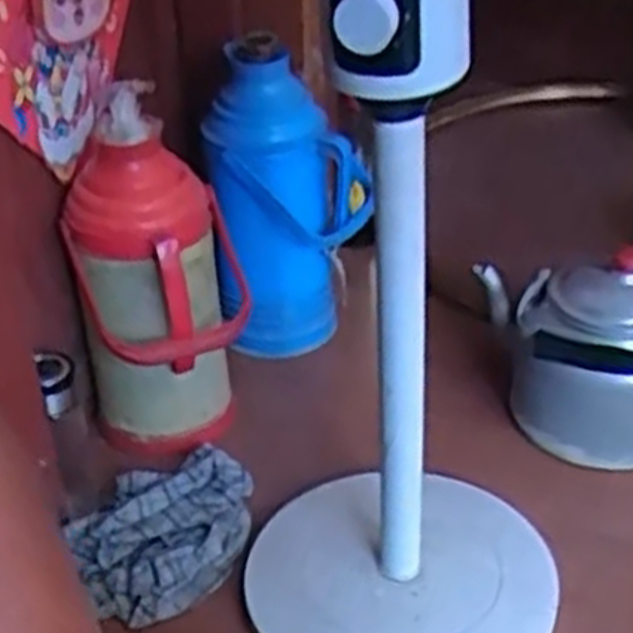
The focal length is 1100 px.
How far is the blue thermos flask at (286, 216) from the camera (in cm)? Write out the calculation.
Edge pixels: (258, 34), (310, 354)
Physical size ≈ 38.6 cm
Apparent size = √((310 − 258)² + (354 − 34)²) = 324 px
Depth = focal length × physical size / apparent size = 1100 × 38.6 / 324 = 131.0 cm
